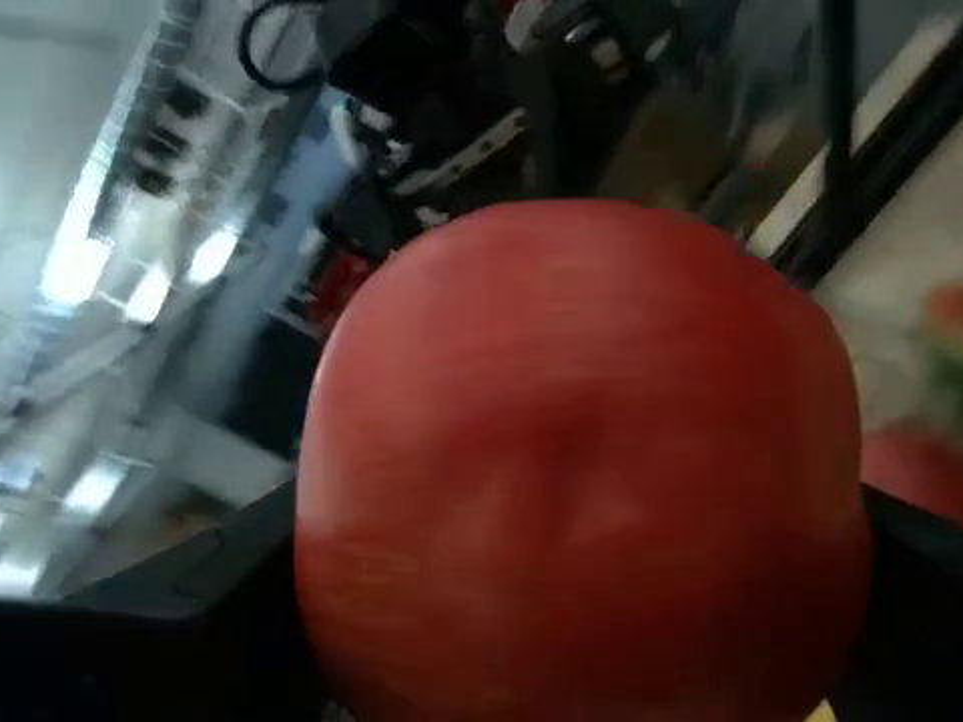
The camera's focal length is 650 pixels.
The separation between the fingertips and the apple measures 2 inches.
